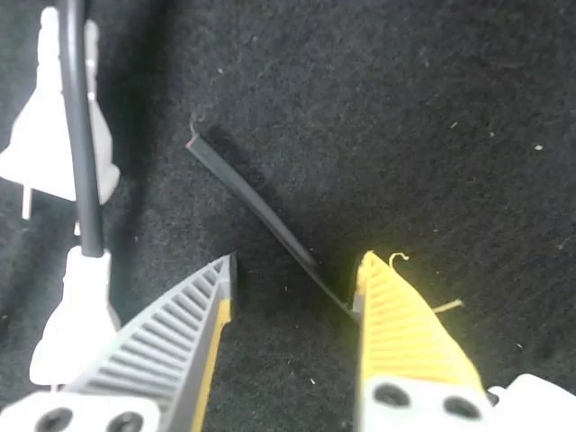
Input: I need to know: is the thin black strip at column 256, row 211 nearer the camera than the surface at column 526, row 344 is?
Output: Yes
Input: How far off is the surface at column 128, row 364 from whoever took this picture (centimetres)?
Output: Roughly 8.0cm
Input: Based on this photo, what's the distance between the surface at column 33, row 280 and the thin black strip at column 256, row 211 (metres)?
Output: Roughly 0.066m
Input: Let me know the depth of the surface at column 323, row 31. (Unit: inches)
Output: Roughly 3.9in
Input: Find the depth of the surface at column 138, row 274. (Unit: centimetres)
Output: Roughly 11.7cm
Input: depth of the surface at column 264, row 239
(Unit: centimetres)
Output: Roughly 11.6cm
